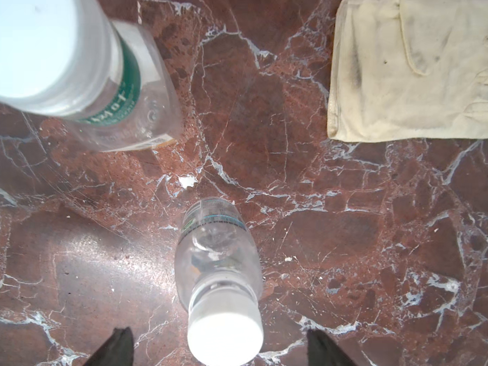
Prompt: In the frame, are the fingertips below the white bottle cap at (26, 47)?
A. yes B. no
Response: A

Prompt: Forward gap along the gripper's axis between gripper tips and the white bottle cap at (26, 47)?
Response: 7 millimetres

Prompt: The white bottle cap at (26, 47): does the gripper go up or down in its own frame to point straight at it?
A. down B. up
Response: B

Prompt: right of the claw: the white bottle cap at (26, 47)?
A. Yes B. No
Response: B

